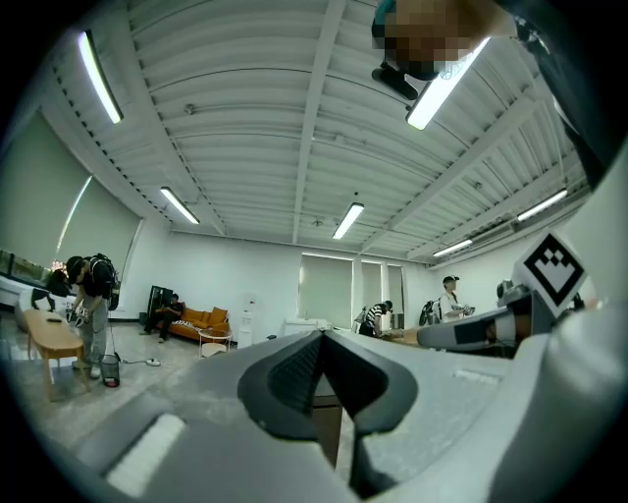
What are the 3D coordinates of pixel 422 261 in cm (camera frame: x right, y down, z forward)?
(344.7, 23.1, 420.2)

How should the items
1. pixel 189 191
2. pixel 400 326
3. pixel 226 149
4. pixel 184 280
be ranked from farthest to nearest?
pixel 400 326, pixel 184 280, pixel 189 191, pixel 226 149

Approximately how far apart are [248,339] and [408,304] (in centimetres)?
442.0

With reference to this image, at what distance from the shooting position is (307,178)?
190.4cm

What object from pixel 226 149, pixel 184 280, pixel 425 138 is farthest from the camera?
pixel 184 280

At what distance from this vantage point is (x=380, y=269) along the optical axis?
4.24 meters

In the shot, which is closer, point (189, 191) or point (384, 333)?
point (189, 191)

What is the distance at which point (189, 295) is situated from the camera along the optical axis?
2864mm

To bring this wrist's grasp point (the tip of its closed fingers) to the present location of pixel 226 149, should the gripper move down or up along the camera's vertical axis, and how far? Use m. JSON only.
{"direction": "up", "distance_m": 1.348}

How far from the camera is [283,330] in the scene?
3.16 metres

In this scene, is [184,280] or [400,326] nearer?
[184,280]

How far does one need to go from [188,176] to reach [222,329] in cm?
294.1

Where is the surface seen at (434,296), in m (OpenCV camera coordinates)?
(4.076, 1.442, 4.216)

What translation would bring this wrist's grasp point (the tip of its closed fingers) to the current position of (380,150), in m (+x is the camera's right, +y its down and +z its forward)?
(0.711, -1.235, 1.280)

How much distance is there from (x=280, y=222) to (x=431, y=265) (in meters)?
5.06

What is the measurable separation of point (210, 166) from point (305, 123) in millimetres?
1515

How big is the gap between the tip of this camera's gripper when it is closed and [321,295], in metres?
3.68

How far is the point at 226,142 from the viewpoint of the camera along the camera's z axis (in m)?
1.33

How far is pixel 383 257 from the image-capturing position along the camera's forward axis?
14.170 ft

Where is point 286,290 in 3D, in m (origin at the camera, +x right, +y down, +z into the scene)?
(-0.751, 0.870, 3.487)

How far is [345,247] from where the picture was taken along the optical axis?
388.8cm

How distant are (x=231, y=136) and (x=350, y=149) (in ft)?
4.50

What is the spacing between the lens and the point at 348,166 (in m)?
1.67

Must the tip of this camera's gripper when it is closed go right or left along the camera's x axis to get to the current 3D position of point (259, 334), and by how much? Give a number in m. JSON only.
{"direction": "left", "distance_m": 1.322}

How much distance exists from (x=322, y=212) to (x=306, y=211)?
294mm

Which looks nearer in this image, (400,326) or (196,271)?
(196,271)

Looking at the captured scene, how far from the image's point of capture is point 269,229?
3.40 metres
